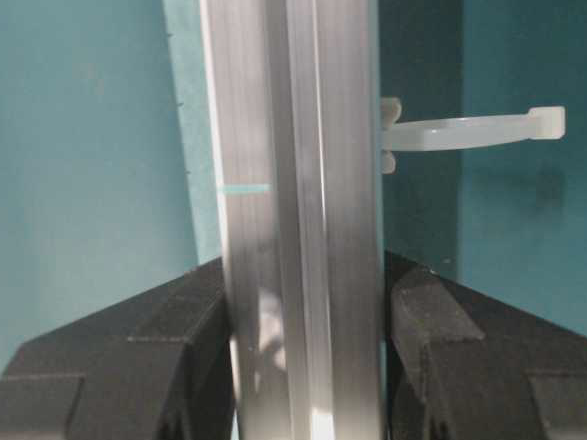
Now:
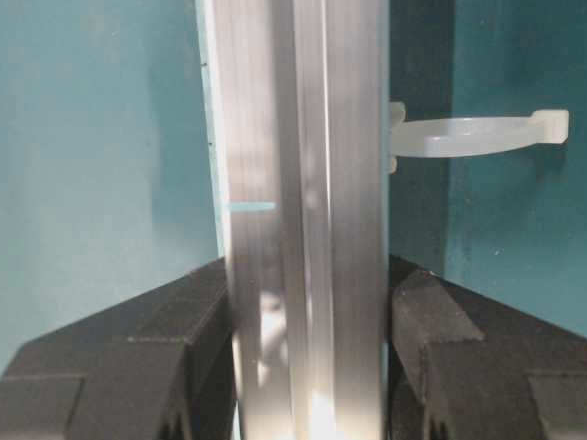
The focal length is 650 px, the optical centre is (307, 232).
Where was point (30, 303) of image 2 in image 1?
[27, 294]
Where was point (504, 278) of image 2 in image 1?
[467, 262]
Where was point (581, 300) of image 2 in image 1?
[540, 282]
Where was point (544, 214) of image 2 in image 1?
[501, 201]
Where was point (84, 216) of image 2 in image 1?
[76, 211]
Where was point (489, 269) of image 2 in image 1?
[452, 254]
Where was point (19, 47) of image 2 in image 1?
[13, 56]
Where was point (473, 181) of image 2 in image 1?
[434, 172]
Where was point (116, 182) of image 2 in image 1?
[105, 179]
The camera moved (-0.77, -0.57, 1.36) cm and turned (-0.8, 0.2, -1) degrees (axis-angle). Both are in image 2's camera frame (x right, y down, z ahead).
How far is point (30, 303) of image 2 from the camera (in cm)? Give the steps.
In image 1: (27, 294)
Lens distortion: small
Without the rotation = (27, 294) rotated by (0.8, -0.2, 1) degrees = (24, 280)
Disparity in y = 280 − 303 = -23 px
Pixels from centre = 280 − 232 = 48 px
Depth = (focal length × move down − pixels from centre × move ahead) ÷ disparity = (650 × (-0.57) − 48 × 1.36) ÷ (-23) = (-370.5 − 65.28) ÷ (-23) = -435.78 ÷ (-23) = 18.9 cm
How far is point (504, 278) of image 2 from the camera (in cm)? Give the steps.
In image 1: (467, 262)
Lens distortion: small
Without the rotation = (467, 262) rotated by (0.8, -0.2, 1) degrees = (464, 256)
Disparity in x = 464 − 504 = -40 px
Pixels from centre = 464 − 307 = 157 px
Depth = (focal length × move right − pixels from centre × move ahead) ÷ disparity = (650 × (-0.77) − 157 × 1.36) ÷ (-40) = (-500.5 − 213.52) ÷ (-40) = -714.02 ÷ (-40) = 17.9 cm
